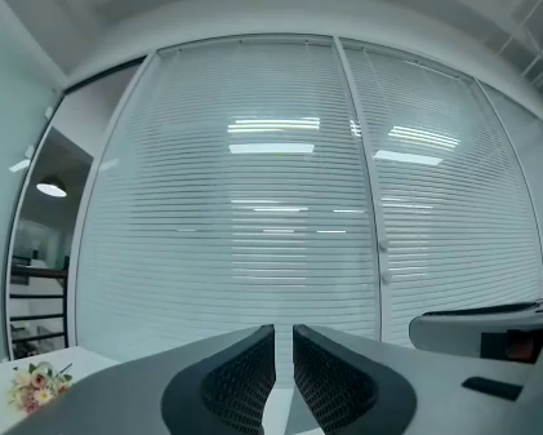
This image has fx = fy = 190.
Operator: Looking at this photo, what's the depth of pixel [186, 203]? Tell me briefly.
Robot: The camera is 63.4 centimetres from pixel [186, 203].
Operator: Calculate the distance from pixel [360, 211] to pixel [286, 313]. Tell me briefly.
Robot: Estimated: 39.2 centimetres.
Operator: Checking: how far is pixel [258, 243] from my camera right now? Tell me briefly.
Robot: 58.1 centimetres.
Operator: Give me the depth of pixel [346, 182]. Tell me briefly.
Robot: 62.4 centimetres from the camera.
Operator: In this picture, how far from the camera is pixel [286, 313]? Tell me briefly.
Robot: The camera is 51.5 centimetres from pixel [286, 313].
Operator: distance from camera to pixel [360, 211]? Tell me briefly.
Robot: Close to 59.1 centimetres.
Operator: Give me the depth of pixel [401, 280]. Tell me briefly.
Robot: Pixel [401, 280] sits about 51.0 centimetres away.
